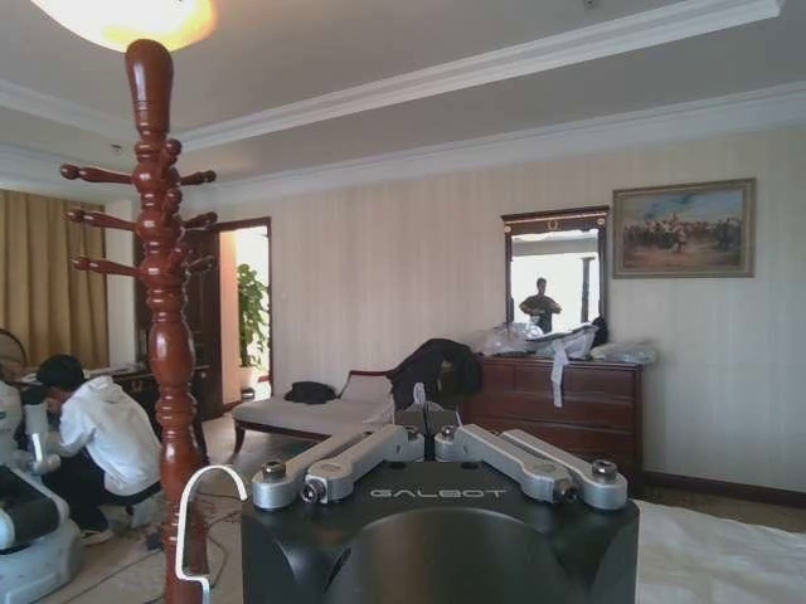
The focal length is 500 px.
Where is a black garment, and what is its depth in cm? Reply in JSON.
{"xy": [421, 365], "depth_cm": 323.1}
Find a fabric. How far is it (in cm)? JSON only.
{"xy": [52, 302], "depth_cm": 445.0}
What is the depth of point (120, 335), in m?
4.838
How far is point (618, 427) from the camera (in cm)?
296.3
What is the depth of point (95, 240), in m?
4.892
